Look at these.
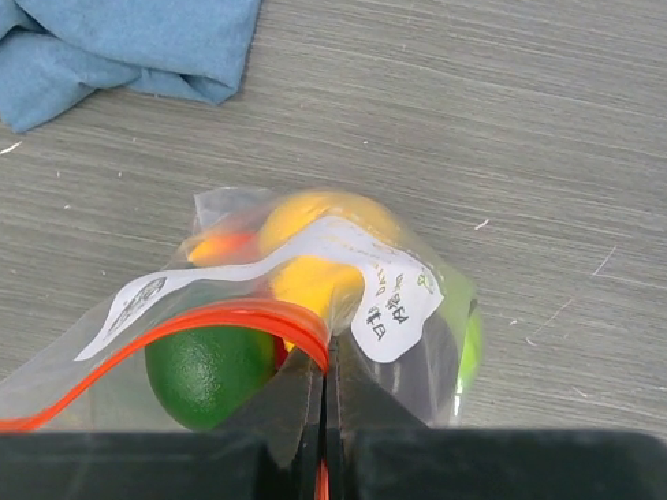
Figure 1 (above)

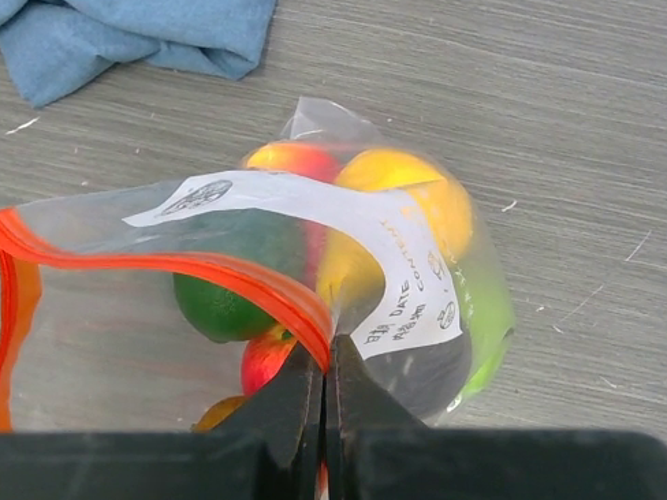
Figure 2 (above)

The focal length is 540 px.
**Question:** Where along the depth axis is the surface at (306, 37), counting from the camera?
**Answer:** The distance from the camera to the surface at (306, 37) is 15.3 inches.

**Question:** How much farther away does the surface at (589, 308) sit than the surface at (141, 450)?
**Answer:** How much farther the surface at (589, 308) is than the surface at (141, 450) from the camera: 12.8 inches.

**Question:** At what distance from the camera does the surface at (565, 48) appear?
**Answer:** The camera sees the surface at (565, 48) at a depth of 15.3 inches.

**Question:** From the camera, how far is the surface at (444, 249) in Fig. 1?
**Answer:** The surface at (444, 249) in Fig. 1 appears at a camera distance of 14.9 inches.

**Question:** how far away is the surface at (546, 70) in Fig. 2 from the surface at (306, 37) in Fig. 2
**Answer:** The vector from the surface at (306, 37) in Fig. 2 to the surface at (546, 70) in Fig. 2 has a length of 6.7 inches.

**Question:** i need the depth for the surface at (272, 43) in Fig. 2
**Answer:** Along the camera's viewing axis, the surface at (272, 43) in Fig. 2 is 15.2 inches out.

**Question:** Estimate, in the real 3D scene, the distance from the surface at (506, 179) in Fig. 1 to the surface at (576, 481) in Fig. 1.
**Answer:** The direct distance between the surface at (506, 179) in Fig. 1 and the surface at (576, 481) in Fig. 1 works out to 15.0 inches.

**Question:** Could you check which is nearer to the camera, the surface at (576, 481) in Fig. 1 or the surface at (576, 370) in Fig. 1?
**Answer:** Depth-wise, of the surface at (576, 481) in Fig. 1 and the surface at (576, 370) in Fig. 1, the nearer is the surface at (576, 481) in Fig. 1.

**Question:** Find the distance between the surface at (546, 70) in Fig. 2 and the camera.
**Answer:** The distance from the camera to the surface at (546, 70) in Fig. 2 comes out to 15.1 inches.

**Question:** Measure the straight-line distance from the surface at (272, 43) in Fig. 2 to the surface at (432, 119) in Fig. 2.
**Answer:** The direct distance between the surface at (272, 43) in Fig. 2 and the surface at (432, 119) in Fig. 2 works out to 4.9 inches.

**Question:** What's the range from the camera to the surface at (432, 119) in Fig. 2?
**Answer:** The range from the camera to the surface at (432, 119) in Fig. 2 is 14.9 inches.

